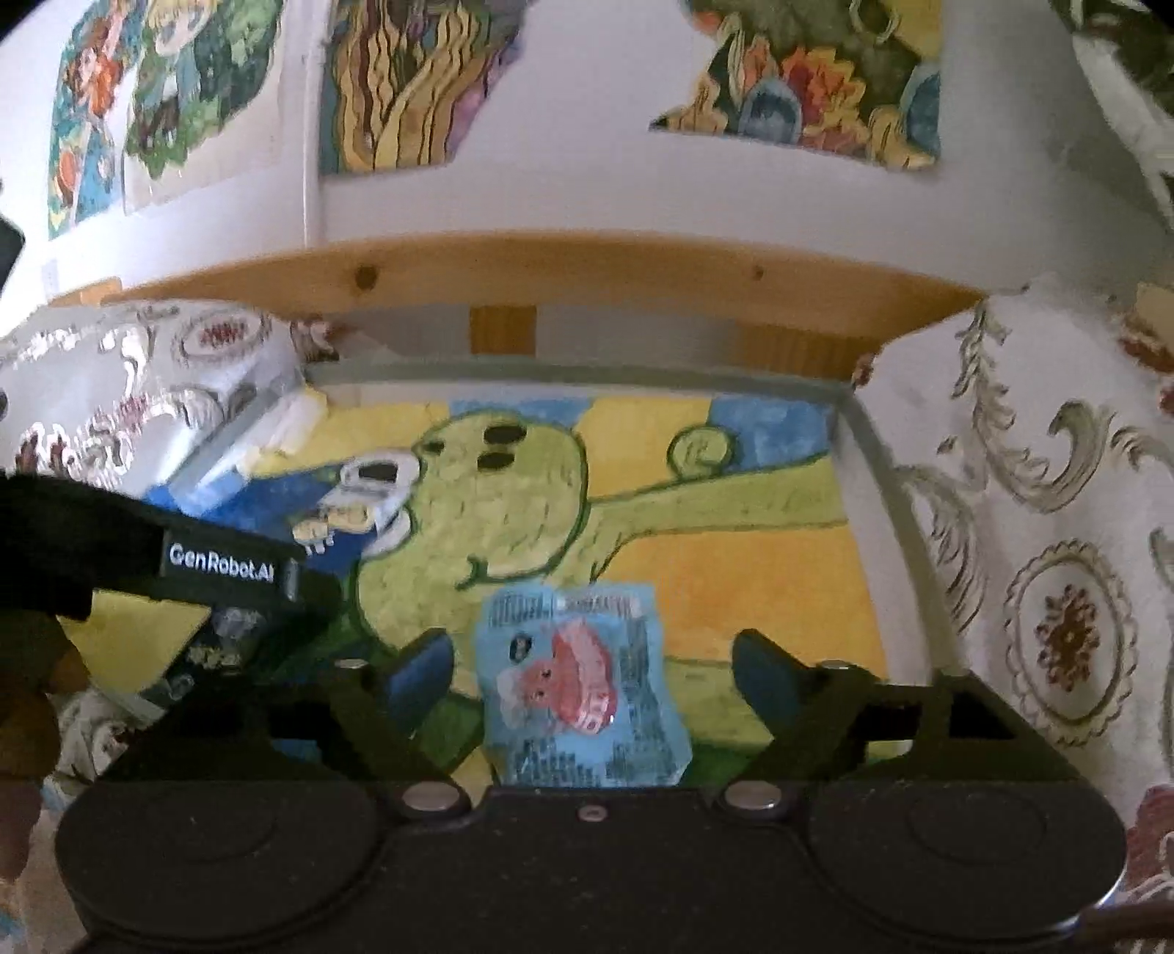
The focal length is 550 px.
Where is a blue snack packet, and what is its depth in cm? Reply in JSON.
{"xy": [577, 697], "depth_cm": 16.0}
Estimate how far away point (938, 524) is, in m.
0.202
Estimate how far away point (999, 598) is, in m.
0.177
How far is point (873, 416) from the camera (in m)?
0.258
